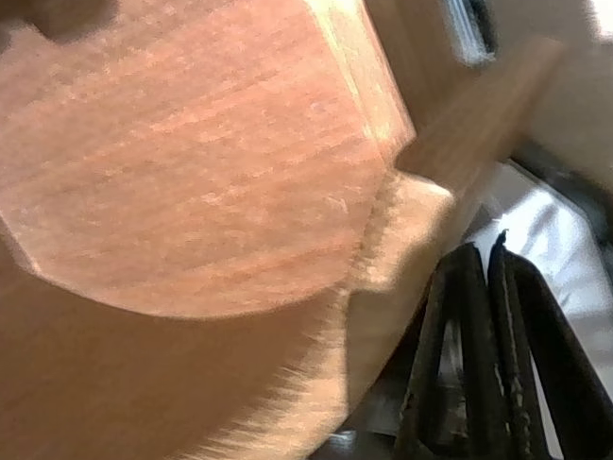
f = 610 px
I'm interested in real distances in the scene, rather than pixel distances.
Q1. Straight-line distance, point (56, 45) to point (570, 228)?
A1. 39.7 cm

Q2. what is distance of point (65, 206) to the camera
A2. 32.6 cm

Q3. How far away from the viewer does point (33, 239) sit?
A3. 35.1 cm

